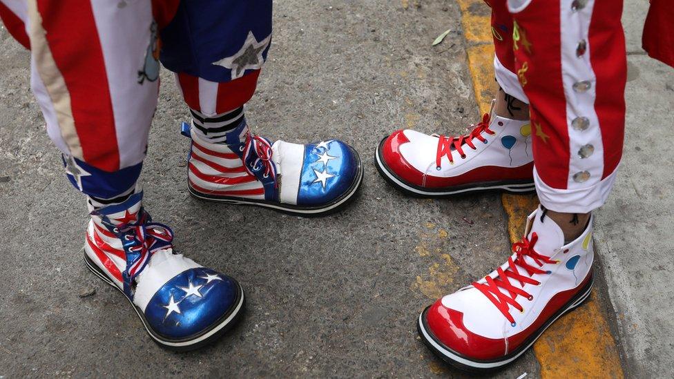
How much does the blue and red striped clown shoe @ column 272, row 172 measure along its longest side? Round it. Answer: About 0.4 metres.
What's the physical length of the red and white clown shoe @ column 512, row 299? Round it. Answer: close to 0.3 metres
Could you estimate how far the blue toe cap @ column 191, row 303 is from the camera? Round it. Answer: That's 1.5 metres.
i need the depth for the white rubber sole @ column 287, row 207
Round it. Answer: Estimated at 1.7 metres.
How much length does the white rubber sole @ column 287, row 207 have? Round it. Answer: I'd put the white rubber sole @ column 287, row 207 at 0.3 metres.
